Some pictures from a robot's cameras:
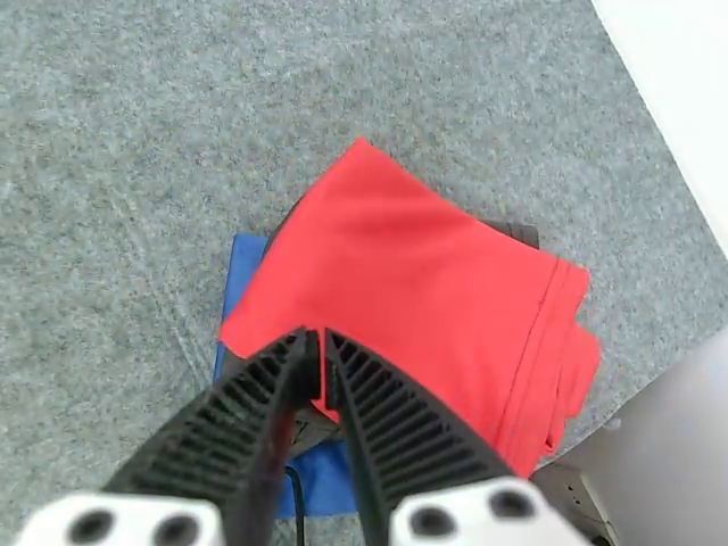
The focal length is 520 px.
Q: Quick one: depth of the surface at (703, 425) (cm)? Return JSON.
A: {"answer_cm": 49.4}
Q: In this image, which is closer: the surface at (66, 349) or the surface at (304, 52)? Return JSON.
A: {"answer": "surface at (66, 349)"}
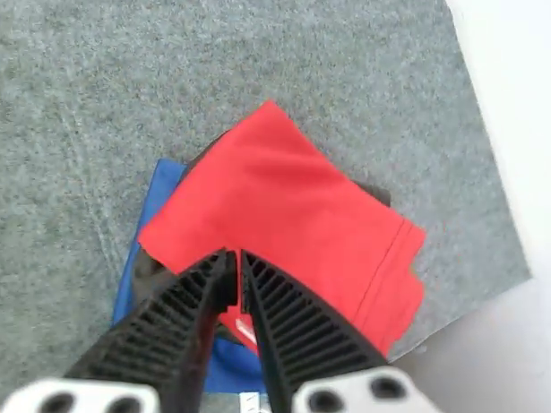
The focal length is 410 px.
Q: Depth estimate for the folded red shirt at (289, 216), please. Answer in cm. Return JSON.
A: {"answer_cm": 26.9}
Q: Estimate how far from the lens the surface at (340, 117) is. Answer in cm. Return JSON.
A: {"answer_cm": 36.7}
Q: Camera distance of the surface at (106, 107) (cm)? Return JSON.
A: {"answer_cm": 29.6}
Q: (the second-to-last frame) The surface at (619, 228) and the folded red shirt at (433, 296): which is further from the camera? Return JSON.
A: {"answer": "surface at (619, 228)"}
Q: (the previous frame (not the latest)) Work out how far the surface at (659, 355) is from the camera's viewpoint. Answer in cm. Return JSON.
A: {"answer_cm": 37.6}
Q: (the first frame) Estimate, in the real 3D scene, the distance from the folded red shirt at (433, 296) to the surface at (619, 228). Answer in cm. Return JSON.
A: {"answer_cm": 19.8}
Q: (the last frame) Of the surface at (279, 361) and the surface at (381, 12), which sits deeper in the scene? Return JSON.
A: {"answer": "surface at (381, 12)"}
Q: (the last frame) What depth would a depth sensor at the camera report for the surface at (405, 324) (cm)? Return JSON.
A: {"answer_cm": 29.6}
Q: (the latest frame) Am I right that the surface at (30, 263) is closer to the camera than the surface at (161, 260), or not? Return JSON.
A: {"answer": false}
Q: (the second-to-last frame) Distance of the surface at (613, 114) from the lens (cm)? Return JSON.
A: {"answer_cm": 39.9}
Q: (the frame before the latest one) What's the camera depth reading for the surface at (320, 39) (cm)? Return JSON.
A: {"answer_cm": 35.1}
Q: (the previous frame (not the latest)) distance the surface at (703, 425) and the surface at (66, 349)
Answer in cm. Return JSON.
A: {"answer_cm": 54.4}
